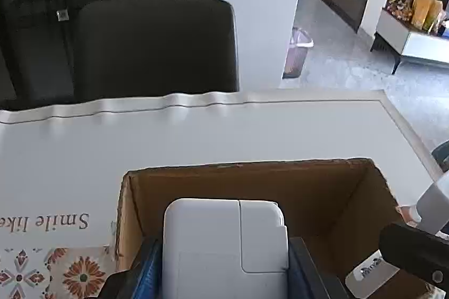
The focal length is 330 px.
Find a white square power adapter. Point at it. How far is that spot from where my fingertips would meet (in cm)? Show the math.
Where the fingertips would meet: at (221, 248), depth ≈ 13.1 cm
White square power adapter: at (224, 270), depth ≈ 10.4 cm
Ahead = object depth − fingertip depth = 10.4 − 13.1 = -2.7 cm
Right of the fingertips ≈ 0.1 cm
Down from the fingertips ≈ 0.1 cm
Total distance = √(ahead² + right² + down²) = √((-2.7)² + 0.1² + 0.1²) = 2.7 cm
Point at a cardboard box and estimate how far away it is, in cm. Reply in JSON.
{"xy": [336, 203], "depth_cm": 34.1}
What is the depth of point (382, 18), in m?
2.151
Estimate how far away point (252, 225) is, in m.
0.111
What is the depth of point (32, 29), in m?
1.260
